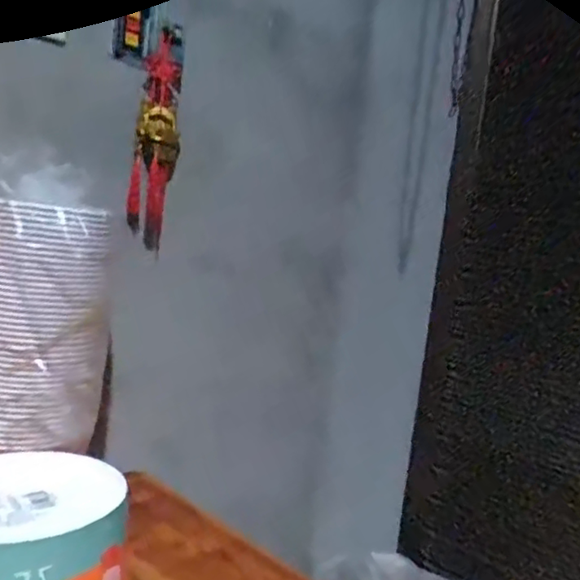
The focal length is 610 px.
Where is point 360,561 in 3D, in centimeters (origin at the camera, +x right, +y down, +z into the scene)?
(16.3, 62.7, 140.1)

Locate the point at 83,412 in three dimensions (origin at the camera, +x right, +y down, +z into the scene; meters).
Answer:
(-0.271, 0.161, 0.797)

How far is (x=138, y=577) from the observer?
0.743 metres

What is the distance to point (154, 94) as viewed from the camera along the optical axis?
0.975 meters

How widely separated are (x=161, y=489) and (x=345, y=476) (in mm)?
516

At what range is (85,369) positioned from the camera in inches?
31.37

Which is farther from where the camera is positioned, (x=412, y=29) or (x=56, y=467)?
(x=412, y=29)

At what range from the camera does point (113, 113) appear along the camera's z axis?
952 millimetres

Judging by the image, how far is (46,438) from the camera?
775mm

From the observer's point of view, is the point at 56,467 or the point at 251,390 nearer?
the point at 56,467

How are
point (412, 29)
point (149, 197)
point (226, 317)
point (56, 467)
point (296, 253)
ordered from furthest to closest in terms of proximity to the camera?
point (226, 317) > point (296, 253) > point (149, 197) > point (412, 29) > point (56, 467)

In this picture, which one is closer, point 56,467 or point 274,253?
point 56,467

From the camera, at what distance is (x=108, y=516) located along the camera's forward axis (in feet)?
1.259

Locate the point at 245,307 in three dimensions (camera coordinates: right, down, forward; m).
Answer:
(-0.102, 0.040, 1.389)

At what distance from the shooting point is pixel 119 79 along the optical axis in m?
0.939

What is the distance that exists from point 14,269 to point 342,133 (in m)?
0.628

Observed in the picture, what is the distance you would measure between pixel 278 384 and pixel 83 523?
1053 millimetres

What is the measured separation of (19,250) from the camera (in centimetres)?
75.0

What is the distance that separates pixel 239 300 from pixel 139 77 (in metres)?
0.575

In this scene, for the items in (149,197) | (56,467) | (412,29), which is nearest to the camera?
(56,467)

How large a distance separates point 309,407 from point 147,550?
61.8cm

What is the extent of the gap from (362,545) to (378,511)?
0.096 meters

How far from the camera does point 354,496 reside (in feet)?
4.597
